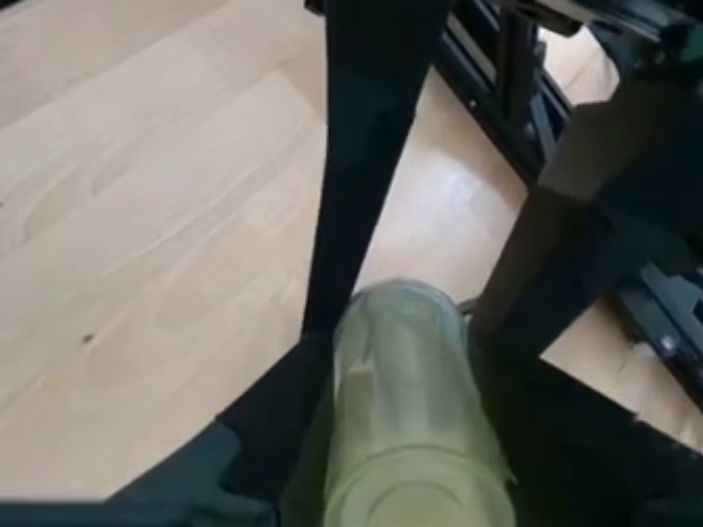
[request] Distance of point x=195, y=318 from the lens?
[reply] 0.325 metres
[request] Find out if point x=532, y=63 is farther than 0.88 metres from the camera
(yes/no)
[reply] No
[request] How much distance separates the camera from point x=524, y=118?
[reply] 0.465 metres
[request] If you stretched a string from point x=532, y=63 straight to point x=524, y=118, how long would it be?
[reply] 0.039 metres
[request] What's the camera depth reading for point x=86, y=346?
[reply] 0.294 metres
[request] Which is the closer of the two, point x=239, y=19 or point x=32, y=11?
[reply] Point x=32, y=11
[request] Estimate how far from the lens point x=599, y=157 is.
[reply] 0.124 metres
